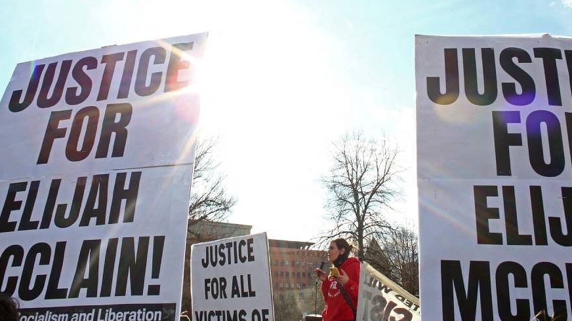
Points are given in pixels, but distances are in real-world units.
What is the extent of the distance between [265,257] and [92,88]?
7.20 ft

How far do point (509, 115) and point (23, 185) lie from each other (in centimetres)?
314

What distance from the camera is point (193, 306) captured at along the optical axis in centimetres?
546

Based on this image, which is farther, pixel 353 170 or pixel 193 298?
pixel 353 170

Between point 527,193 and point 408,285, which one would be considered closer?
point 527,193

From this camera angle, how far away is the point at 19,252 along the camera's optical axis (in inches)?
128

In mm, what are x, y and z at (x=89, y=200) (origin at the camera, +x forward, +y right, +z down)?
(3307, -1249, 249)

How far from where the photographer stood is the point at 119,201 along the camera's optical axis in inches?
128

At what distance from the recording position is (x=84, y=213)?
3270 millimetres

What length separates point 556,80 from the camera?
2782 millimetres

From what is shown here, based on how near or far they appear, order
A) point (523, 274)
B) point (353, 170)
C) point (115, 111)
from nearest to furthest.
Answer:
point (523, 274) < point (115, 111) < point (353, 170)

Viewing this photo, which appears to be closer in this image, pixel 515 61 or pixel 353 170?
pixel 515 61

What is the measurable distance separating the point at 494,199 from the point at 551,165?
0.39 m

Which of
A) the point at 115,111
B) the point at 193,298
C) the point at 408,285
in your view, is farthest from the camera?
the point at 408,285

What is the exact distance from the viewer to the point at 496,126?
2.67 meters

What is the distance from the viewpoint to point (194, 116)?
10.9ft

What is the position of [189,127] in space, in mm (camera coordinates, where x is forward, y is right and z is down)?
(3307, -627, -219)

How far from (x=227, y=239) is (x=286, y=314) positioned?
7793 cm

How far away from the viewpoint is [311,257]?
69.5 m

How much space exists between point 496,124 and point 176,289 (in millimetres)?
2035

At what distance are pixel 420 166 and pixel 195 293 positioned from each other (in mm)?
3669

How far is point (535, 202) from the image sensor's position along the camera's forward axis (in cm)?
250

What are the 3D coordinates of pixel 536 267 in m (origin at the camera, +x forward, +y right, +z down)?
(2.37, 1.22, 0.52)
